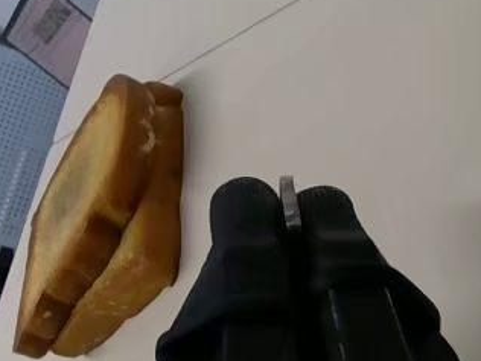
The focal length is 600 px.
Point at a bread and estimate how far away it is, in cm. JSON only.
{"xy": [87, 206], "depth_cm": 27.9}
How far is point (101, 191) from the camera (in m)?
0.272
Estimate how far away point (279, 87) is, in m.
0.235
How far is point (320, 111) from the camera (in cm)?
20.2
